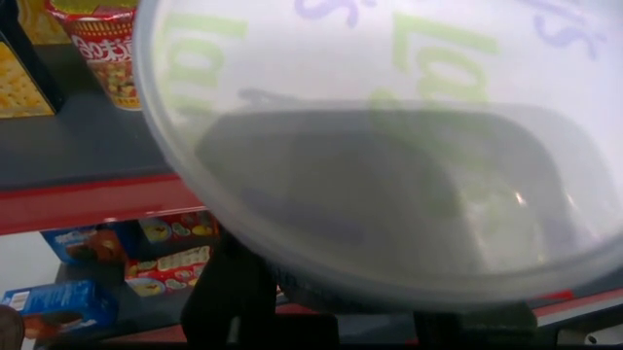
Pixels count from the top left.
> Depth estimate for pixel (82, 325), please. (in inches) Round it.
21 in
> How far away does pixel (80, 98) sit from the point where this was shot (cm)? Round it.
34 cm
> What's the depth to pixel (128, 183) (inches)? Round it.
11 in
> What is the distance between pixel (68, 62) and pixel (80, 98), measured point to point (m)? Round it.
0.08 m
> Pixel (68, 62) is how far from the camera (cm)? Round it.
38 cm
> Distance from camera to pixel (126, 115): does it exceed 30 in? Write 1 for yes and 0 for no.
0
